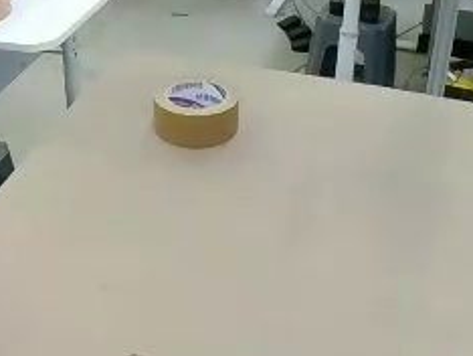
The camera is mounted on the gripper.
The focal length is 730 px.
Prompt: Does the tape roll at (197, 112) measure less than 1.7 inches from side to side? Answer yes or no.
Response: no

